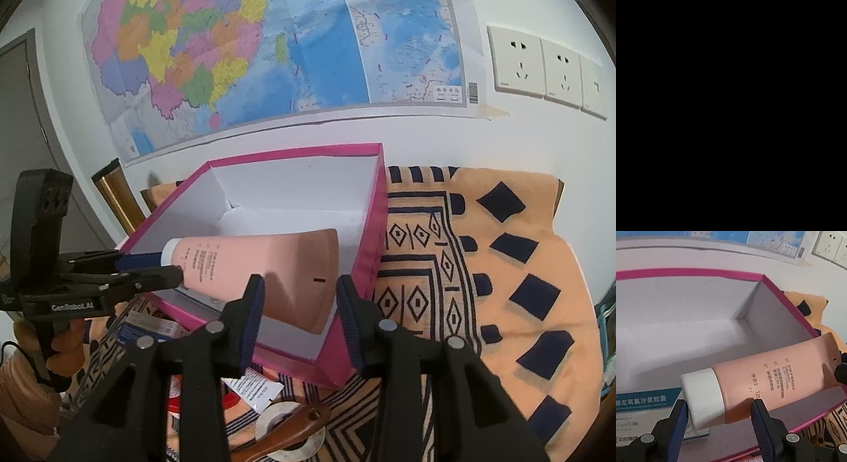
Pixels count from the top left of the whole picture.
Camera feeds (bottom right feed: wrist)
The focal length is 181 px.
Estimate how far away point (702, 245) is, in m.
0.26
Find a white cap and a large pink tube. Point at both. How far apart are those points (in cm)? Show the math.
White cap: pixel (703, 400), depth ≈ 11.4 cm
Large pink tube: pixel (766, 383), depth ≈ 12.7 cm
Gap across the image ≈ 4.5 cm
Depth gap = 12.7 - 11.4 = 1.3 cm
Straight-line distance = sqrt(gap across the image^2 + depth gap^2) = sqrt(4.5^2 + 1.3^2) = 4.7 cm
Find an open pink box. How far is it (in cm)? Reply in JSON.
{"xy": [672, 274], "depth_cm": 23.3}
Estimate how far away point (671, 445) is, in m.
0.07
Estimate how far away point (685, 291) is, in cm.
26.3
